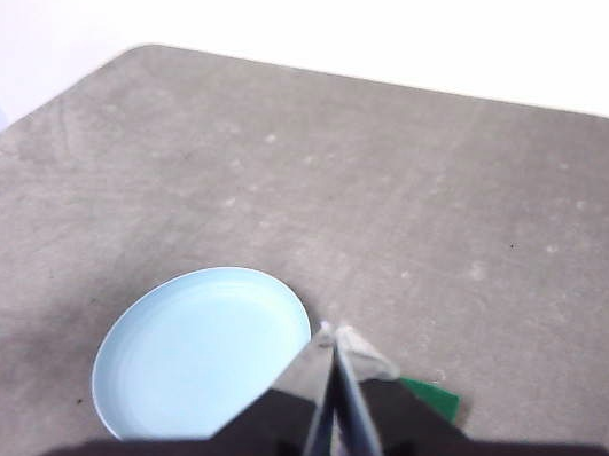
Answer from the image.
<question>depth from camera for the plate at (195, 351)
[centimetres] Format: JSON</question>
<answer>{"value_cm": 50.3}</answer>
<question>Estimate how far from the lens the spot at pixel (408, 93) is. [centimetres] Format: JSON</question>
<answer>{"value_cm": 81.1}</answer>
<question>From the camera, how far is the spot at pixel (311, 47)? [centimetres] Format: JSON</question>
<answer>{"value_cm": 87.7}</answer>
<question>Which is the far one, the spot at pixel (290, 143) or the spot at pixel (195, 265)? Format: JSON</question>
<answer>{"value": "spot at pixel (290, 143)"}</answer>
